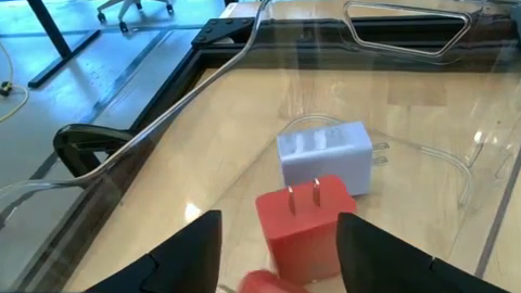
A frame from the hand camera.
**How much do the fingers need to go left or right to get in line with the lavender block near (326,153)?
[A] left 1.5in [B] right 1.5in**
[B]

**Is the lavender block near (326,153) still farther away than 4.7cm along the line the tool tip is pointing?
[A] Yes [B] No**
[A]

